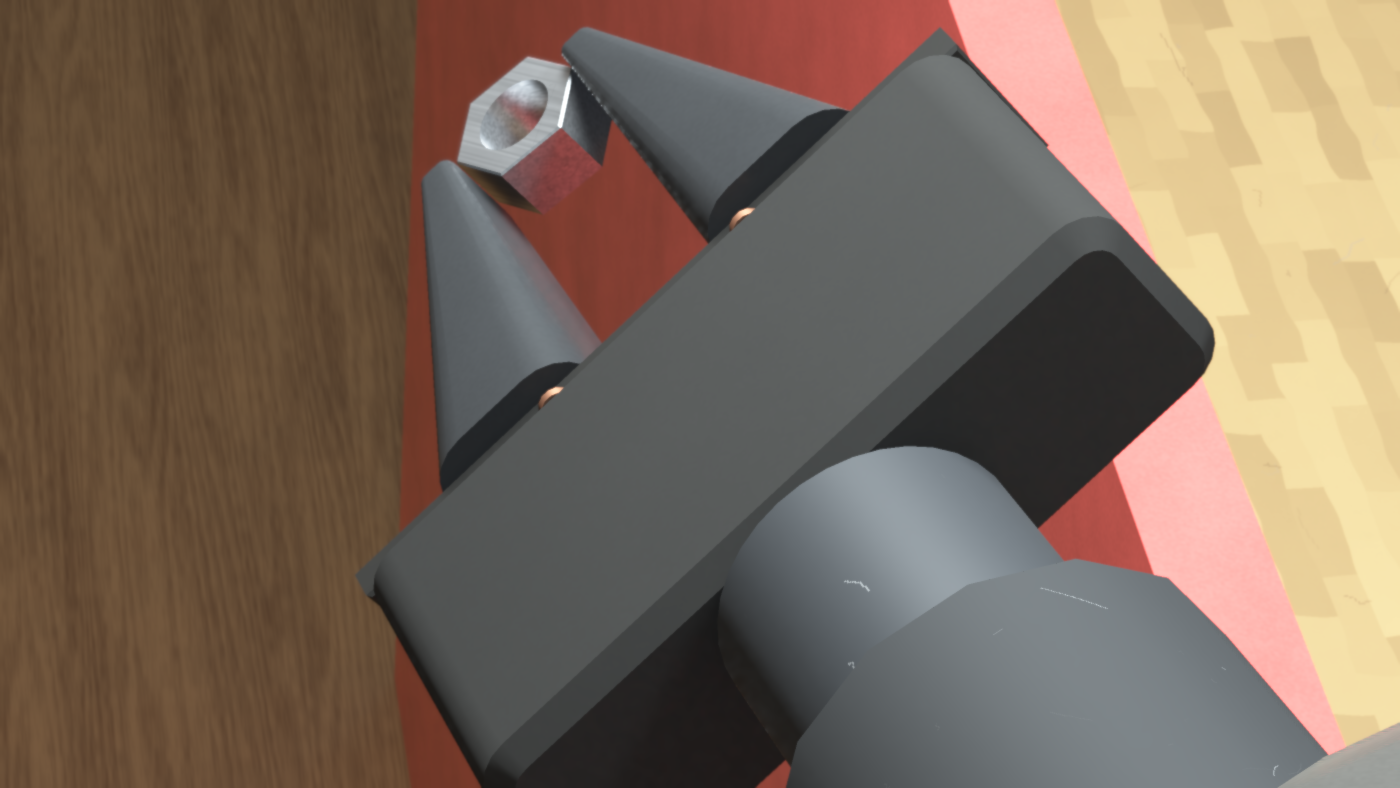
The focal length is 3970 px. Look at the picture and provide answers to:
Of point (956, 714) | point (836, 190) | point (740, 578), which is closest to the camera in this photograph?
point (956, 714)

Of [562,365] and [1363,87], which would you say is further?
[1363,87]

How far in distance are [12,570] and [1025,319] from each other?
1.524m

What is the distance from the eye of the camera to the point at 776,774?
3.119 feet

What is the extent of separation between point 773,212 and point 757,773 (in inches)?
2.80

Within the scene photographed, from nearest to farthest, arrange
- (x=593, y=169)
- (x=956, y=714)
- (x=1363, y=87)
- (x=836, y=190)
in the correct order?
(x=956, y=714), (x=836, y=190), (x=593, y=169), (x=1363, y=87)

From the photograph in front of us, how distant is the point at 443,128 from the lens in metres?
1.577

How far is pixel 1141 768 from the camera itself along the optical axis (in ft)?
1.329

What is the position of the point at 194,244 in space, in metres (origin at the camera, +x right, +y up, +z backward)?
(-0.273, 0.081, -2.143)

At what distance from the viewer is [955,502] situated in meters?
0.461

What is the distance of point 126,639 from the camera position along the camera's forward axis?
6.285ft

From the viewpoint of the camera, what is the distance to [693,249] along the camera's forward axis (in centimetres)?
102.5

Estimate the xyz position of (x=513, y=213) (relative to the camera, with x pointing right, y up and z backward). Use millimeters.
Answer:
(-65, 63, -1378)

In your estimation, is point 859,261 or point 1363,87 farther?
point 1363,87

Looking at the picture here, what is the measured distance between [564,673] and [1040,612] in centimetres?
7.5

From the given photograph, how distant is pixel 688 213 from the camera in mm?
525

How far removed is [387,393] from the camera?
2.064 m

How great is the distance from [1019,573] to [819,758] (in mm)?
30

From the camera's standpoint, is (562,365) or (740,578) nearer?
(740,578)

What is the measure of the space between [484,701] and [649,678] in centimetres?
2.2

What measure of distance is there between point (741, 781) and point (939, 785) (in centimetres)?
8.1

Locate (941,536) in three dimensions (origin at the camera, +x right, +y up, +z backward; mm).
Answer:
(28, -16, -455)

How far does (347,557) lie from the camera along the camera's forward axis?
6.462 ft
